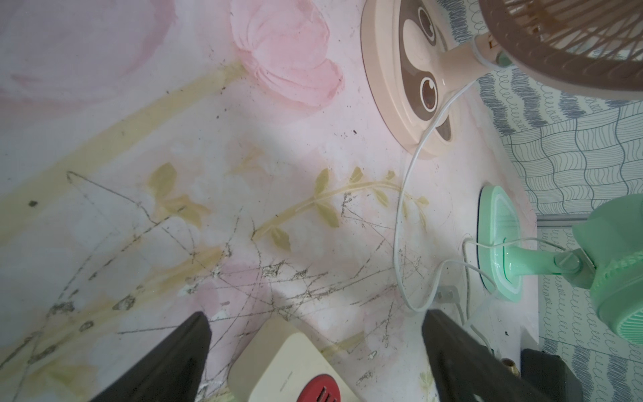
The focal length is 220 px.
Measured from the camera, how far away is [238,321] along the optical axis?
0.469 feet

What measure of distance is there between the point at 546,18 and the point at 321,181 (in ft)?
0.655

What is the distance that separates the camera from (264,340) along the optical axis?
0.138 meters

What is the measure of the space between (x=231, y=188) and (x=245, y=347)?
9.6 cm

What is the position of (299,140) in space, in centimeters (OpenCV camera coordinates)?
(-1.4, -4.3, 18.6)

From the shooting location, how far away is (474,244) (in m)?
0.390

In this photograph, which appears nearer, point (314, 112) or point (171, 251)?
point (171, 251)

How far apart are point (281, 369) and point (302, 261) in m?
0.066

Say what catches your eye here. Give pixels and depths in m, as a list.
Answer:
- strip (289, 365): 0.130 m

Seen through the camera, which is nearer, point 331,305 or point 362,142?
point 331,305

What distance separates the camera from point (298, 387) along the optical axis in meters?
0.132

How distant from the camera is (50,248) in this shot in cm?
9.9

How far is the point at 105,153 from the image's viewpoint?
0.113 metres

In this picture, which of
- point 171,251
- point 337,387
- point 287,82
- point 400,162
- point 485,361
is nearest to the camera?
point 485,361

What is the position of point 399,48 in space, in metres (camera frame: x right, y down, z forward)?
(0.091, -0.152, 0.249)

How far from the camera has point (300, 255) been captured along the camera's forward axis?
0.176m

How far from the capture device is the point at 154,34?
0.131m

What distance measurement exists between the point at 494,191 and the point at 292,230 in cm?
43.1
